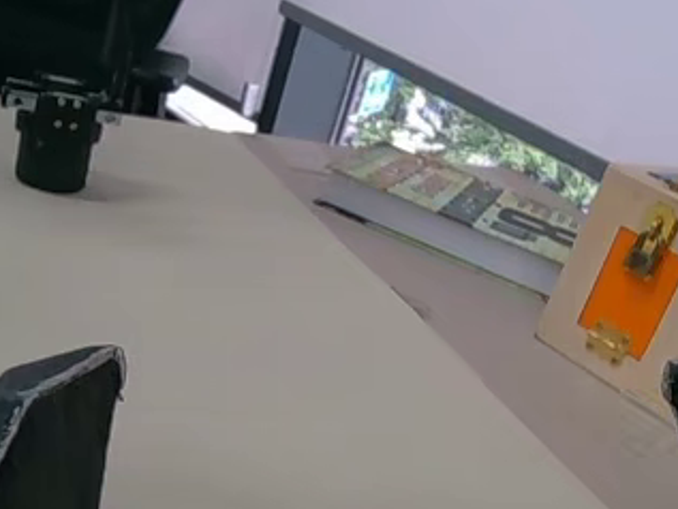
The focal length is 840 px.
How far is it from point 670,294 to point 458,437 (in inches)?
7.12

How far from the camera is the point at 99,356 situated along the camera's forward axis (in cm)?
10.0

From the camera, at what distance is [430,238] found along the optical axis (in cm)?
67.9

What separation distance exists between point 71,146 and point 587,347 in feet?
1.19

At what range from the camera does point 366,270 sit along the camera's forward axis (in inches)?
23.62

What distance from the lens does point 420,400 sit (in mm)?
449

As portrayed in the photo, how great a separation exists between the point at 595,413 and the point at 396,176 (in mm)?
300

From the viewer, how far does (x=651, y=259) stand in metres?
0.52

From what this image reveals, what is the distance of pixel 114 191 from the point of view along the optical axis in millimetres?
591

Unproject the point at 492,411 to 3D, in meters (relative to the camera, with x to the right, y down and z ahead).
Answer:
(0.086, 0.088, 0.462)

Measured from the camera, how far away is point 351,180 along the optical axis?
0.69m

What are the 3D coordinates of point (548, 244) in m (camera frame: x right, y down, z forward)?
(0.172, -0.007, 0.683)

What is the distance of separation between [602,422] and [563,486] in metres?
0.09

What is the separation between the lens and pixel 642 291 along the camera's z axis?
0.53 m

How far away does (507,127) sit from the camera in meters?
1.21

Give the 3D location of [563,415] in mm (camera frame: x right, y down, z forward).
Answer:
(131, 94, 483)
